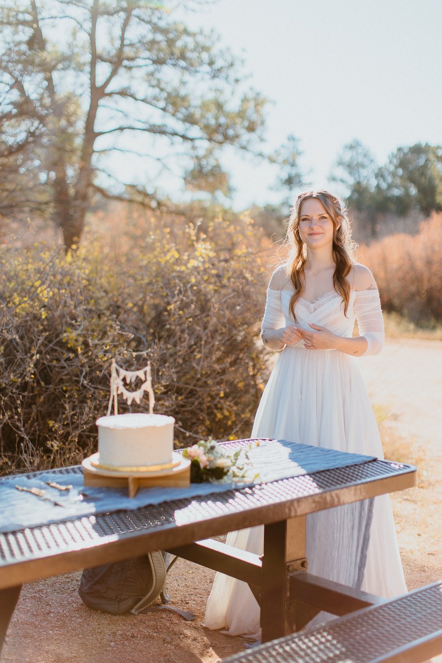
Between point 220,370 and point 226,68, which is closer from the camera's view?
point 220,370

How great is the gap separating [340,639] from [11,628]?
187cm

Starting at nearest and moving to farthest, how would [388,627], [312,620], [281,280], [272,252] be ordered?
[388,627] < [312,620] < [281,280] < [272,252]

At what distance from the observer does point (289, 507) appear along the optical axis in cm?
195

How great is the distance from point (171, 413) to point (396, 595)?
303 cm

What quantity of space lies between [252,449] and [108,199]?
11.1 m

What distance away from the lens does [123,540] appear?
63.1 inches

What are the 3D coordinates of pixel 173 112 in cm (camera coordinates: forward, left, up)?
(1110, 79, 360)

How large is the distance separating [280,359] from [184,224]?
10695 millimetres

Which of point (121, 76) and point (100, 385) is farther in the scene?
point (121, 76)

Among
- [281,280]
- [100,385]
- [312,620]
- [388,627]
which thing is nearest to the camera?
[388,627]

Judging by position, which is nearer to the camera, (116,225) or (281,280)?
(281,280)

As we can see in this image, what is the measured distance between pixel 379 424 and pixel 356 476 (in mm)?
5206

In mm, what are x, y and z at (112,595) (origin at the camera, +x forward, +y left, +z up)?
(3184, 512, -1242)

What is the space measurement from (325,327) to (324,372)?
0.22m

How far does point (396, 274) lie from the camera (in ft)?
61.8

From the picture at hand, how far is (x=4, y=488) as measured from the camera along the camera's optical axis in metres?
2.03

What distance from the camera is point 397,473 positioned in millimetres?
2303

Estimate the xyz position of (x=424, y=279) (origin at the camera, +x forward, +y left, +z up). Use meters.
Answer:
(18.38, -5.52, 1.41)

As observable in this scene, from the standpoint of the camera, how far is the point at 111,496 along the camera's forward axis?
1.90 m

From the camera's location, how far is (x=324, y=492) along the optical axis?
2045 millimetres

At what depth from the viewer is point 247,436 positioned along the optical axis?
6.35m

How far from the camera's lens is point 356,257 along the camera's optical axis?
12.9 ft
